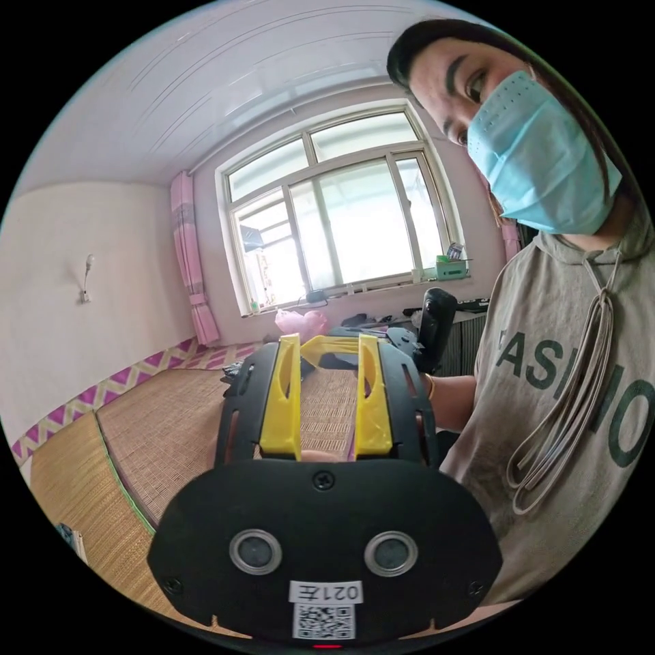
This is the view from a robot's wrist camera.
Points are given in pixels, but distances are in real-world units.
the spot at pixel column 263, row 264–the spot at pixel column 253, row 237 distance: 0.5 meters
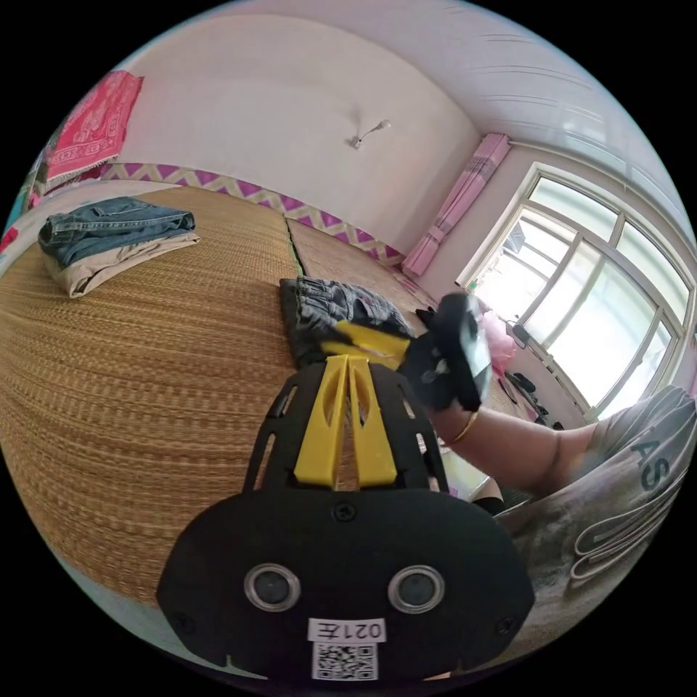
the spot at pixel column 270, row 356–the spot at pixel column 176, row 376 distance: 0.2 meters
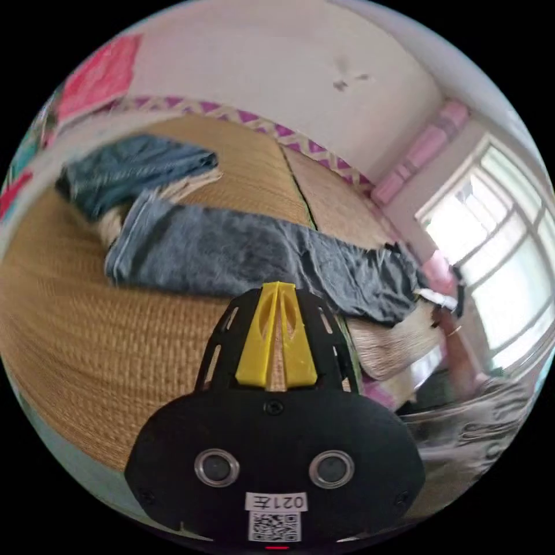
the spot at pixel column 318, row 145–the spot at pixel column 389, row 193 distance: 1.7 meters
